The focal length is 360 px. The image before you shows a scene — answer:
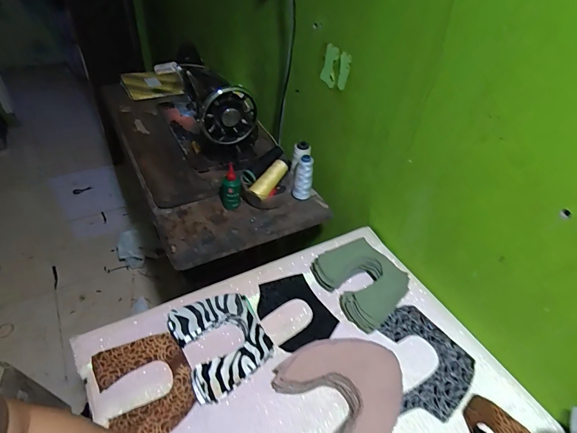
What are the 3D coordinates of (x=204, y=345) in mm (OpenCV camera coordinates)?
(-146, 223, 632)

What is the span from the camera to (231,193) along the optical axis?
817mm

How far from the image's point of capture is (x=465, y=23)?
0.512m

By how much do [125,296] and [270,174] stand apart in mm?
997

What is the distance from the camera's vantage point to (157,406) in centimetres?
53.1

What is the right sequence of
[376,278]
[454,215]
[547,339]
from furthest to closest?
[376,278]
[454,215]
[547,339]

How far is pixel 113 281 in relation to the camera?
4.985 ft

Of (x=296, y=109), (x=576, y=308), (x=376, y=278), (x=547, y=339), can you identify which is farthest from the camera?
(x=296, y=109)

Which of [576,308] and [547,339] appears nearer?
[576,308]

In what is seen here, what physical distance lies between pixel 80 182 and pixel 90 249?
0.506 meters

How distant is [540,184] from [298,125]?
63.0cm

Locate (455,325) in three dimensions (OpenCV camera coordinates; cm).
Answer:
(30.3, 19.8, 66.2)

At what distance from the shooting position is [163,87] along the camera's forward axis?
1218mm

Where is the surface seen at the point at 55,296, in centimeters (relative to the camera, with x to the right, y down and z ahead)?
(-91.5, 31.5, 143.3)

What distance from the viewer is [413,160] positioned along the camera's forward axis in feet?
2.213

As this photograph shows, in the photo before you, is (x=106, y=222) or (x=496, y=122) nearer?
(x=496, y=122)

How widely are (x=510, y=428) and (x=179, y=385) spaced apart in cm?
49.7

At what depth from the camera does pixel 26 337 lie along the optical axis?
134.8cm

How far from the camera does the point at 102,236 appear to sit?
1678mm

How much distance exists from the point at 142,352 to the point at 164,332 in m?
0.043

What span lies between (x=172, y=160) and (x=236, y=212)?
24.7 cm

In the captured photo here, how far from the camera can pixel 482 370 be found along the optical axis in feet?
1.977

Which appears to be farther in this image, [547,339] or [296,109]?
[296,109]
